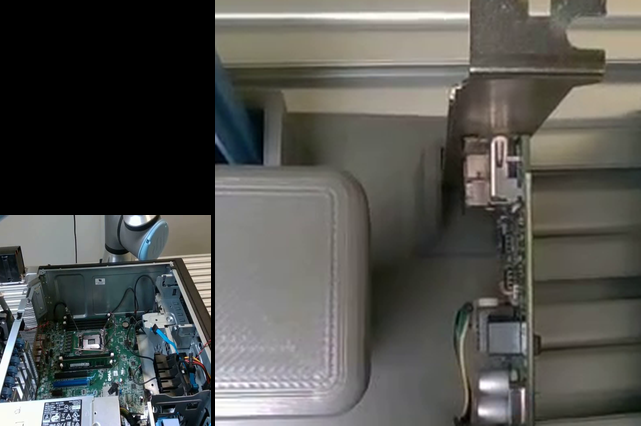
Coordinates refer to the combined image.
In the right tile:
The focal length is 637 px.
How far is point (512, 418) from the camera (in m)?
0.131
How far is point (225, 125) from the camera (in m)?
0.146
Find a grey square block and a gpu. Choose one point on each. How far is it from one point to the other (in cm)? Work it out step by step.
Grey square block: at (236, 296), depth ≈ 6.7 cm
Gpu: at (512, 367), depth ≈ 13.3 cm
Gap across the image ≈ 3.9 cm
Depth gap = 13.3 − 6.7 = 6.6 cm
Distance = √(gap across the image² + depth gap²) = √(3.9² + 6.6²) = 7.7 cm
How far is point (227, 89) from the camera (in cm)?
14.2
